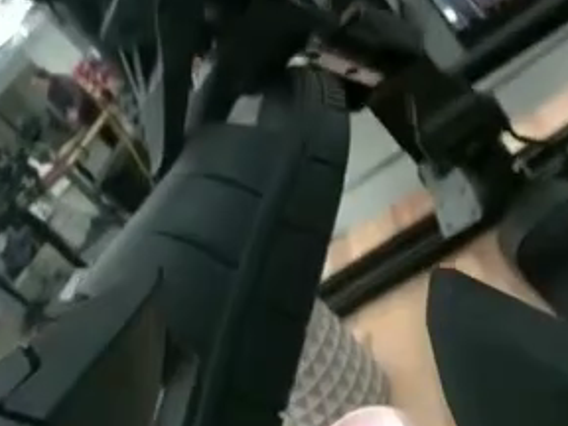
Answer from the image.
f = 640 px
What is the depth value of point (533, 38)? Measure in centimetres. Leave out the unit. 97.0
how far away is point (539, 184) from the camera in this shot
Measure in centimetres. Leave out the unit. 69.2
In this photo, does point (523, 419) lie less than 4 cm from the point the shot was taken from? No
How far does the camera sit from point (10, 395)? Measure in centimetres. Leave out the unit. 6.2
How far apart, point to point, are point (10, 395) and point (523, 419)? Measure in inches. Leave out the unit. 2.3
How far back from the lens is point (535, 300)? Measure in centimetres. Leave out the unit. 62.8
